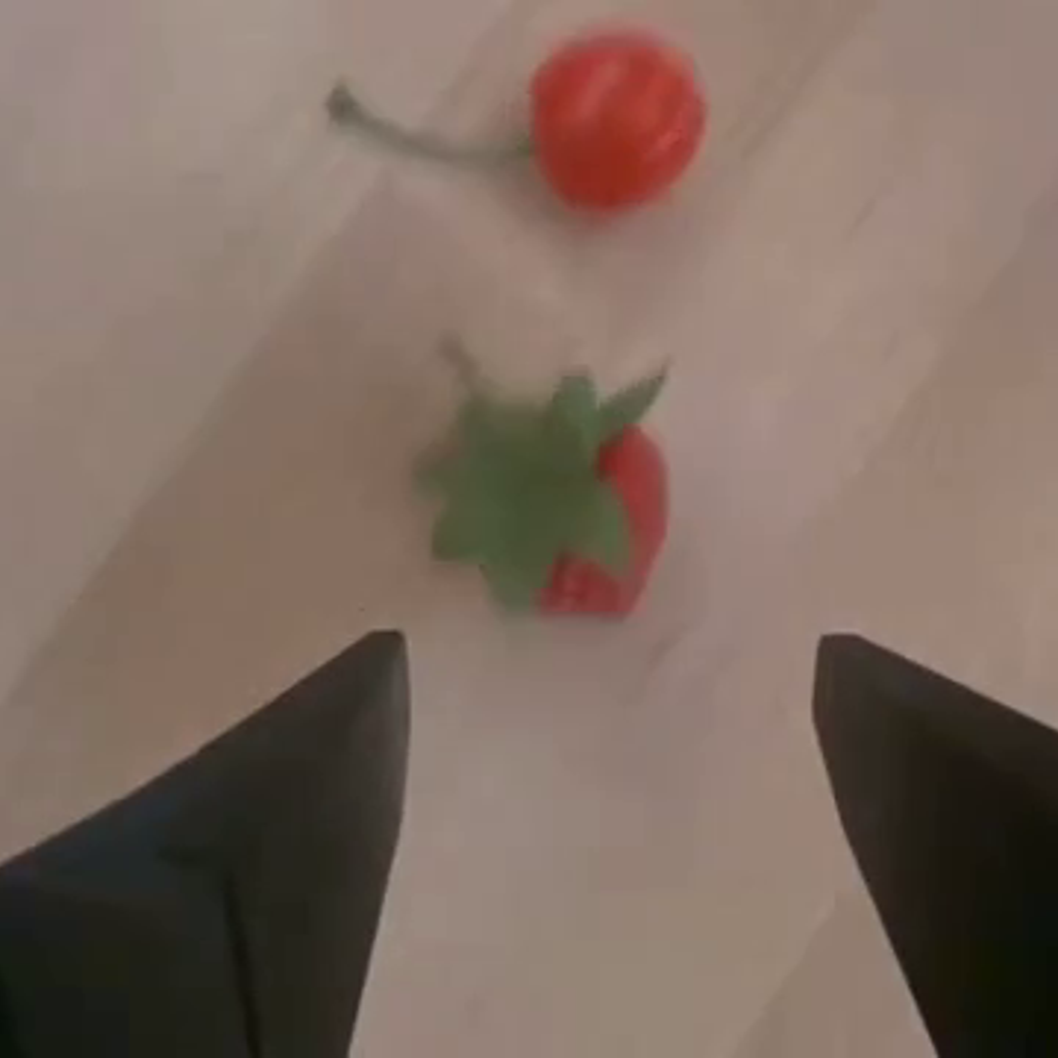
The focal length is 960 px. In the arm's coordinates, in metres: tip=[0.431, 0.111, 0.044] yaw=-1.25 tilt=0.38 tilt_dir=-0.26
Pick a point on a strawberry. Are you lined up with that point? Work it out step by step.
Strawberry: at (548, 474)
Where the gripper would land: (498, 620)
Offset right in the image: about 0.003 m
Offset up in the image: about 0.025 m
Image right, in the arm's axes = (cos(yaw), sin(yaw)) = (cos(-1.25), sin(-1.25)) = (0.315, -0.949)
Image up, in the arm's axes = (-sin(yaw), cos(yaw)) = (0.949, 0.315)
Move = offset right * image right + offset up * image up = 0.003 * (0.315, -0.949) + 0.025 * (0.949, 0.315) = (0.025, 0.005) m
Target = tip + move = (0.431, 0.111) + (0.025, 0.005) = (0.456, 0.116) m
Distance to move = sqrt(0.025^2 + 0.005^2) = 0.025 m
Lined up (within 0.02 m)? 0.025 >= 0.02, so no
